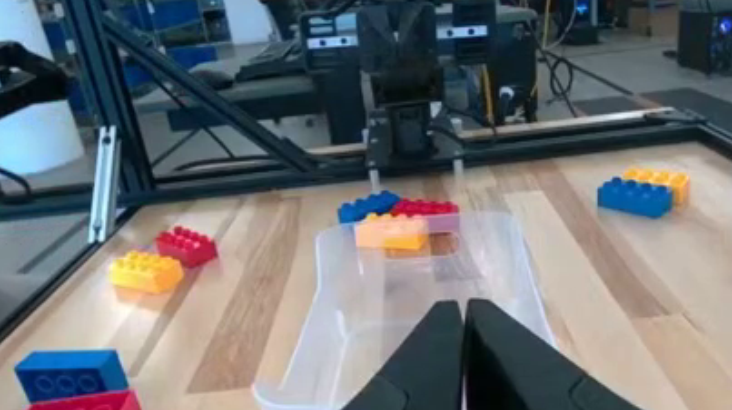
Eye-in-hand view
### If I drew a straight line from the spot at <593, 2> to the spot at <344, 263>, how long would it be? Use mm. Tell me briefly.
Going straight from the spot at <593, 2> to the spot at <344, 263> covers 5499 millimetres.

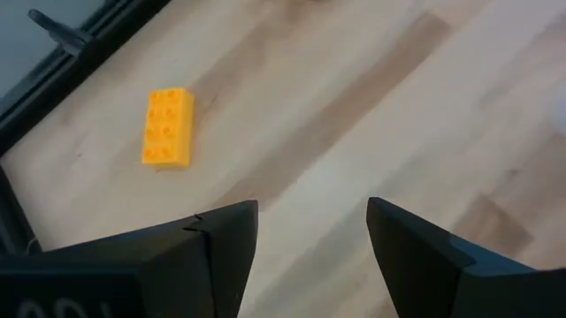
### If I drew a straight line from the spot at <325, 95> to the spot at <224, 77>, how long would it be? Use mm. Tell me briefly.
Going straight from the spot at <325, 95> to the spot at <224, 77> covers 97 millimetres.

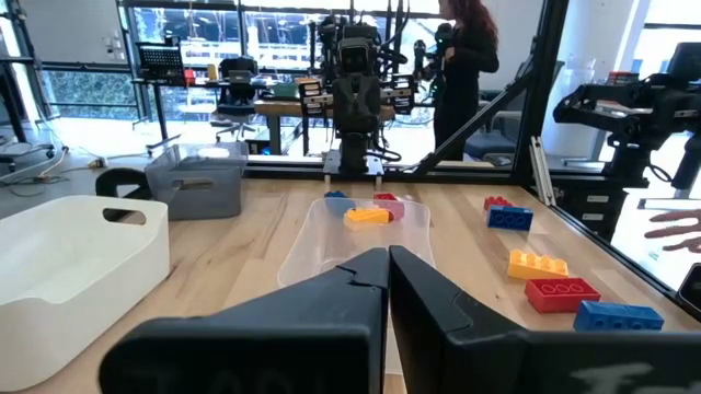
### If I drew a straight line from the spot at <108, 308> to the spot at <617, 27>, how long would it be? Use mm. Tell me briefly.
Going straight from the spot at <108, 308> to the spot at <617, 27> covers 4648 millimetres.

